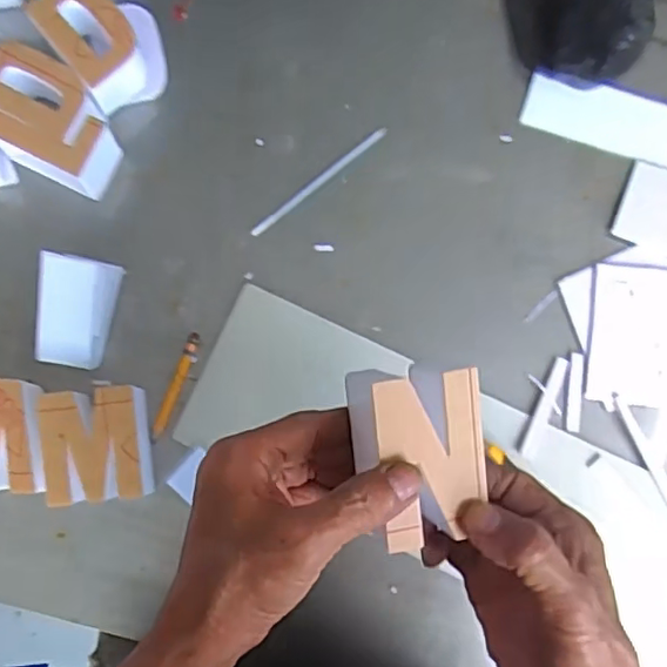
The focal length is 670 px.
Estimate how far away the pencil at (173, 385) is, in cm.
52.4
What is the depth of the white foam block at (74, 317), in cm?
50.7
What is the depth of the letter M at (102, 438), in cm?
50.8
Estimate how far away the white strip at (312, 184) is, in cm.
53.9
